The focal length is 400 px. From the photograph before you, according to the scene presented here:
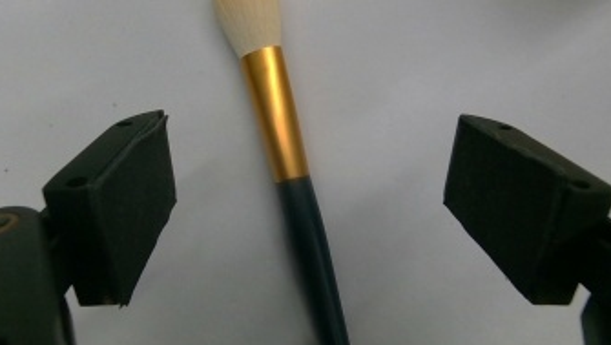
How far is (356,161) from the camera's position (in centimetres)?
15.2

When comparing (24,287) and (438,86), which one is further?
(438,86)

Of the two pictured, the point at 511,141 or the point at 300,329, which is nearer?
the point at 511,141

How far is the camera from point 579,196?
76mm

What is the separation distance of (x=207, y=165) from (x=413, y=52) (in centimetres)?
9.1

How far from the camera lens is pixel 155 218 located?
0.10 meters

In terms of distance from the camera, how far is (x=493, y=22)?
0.16m

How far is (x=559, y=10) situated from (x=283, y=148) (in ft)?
0.43

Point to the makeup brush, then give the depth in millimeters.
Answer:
(294, 194), 138 millimeters

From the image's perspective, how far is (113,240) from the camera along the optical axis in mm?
76

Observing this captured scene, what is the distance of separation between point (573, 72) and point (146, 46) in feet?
0.56

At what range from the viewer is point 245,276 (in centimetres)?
14.3

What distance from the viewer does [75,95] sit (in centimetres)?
13.7

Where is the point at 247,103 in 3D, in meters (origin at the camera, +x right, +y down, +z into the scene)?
(-0.022, -0.026, 0.146)

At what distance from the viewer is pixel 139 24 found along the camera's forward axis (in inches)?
5.58

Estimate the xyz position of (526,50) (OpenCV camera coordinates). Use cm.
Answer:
(9.0, -5.0, 16.6)

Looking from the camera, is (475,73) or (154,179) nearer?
(154,179)

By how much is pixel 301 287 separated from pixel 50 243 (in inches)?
3.64
